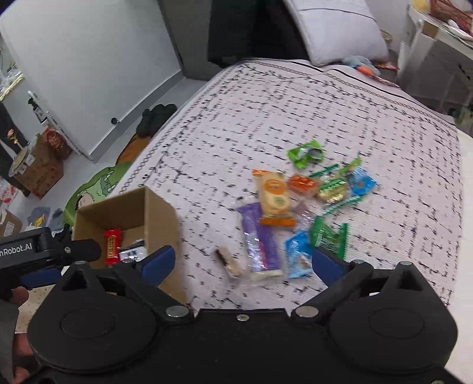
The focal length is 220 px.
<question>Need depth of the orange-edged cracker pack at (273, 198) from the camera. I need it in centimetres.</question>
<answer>29.5 cm</answer>
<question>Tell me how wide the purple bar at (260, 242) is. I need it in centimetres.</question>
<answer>4.0 cm</answer>
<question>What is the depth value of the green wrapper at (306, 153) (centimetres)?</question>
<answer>33.5 cm</answer>
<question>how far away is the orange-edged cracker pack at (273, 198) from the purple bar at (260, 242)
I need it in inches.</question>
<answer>2.4 in</answer>
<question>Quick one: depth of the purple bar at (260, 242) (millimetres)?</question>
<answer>279 mm</answer>
